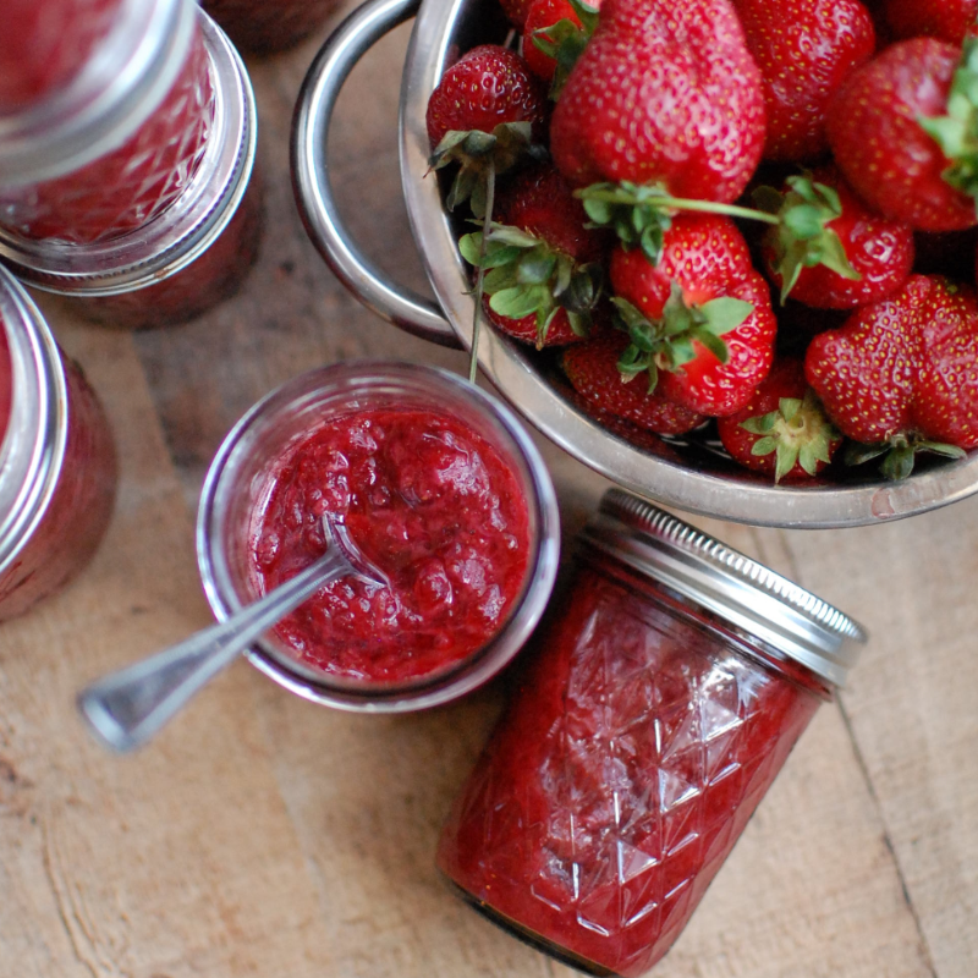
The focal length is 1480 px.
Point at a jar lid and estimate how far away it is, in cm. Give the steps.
Position in the image: (726, 584)
Edges: (599, 511), (856, 658)
Size in the image = √((856 − 599)² + (658 − 511)²) = 296 px
Actual size ≈ 6.8 cm
Distance = focal length × actual size / size in the image = 1480 × 6.8 / 296 = 34.0 cm
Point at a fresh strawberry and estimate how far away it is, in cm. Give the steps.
Position in the image: (696, 314)
Edges: (674, 221), (720, 415)
Size in the image = √((720 − 674)² + (415 − 221)²) = 199 px
Actual size ≈ 3.9 cm
Distance = focal length × actual size / size in the image = 1480 × 3.9 / 199 = 29.0 cm
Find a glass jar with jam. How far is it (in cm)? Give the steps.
Position in the image: (397, 516)
Edges: (238, 423), (525, 641)
Size in the image = √((525 − 238)² + (641 − 423)²) = 360 px
Actual size ≈ 8.1 cm
Distance = focal length × actual size / size in the image = 1480 × 8.1 / 360 = 33.3 cm
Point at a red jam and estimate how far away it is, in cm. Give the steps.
Position in the image: (406, 534)
Edges: (389, 681), (406, 407)
Size in the image = √((406 − 389)² + (681 − 407)²) = 275 px
Actual size ≈ 6.2 cm
Distance = focal length × actual size / size in the image = 1480 × 6.2 / 275 = 33.4 cm
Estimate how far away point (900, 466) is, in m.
0.316
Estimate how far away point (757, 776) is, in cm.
35.5
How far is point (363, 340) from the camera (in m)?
0.391
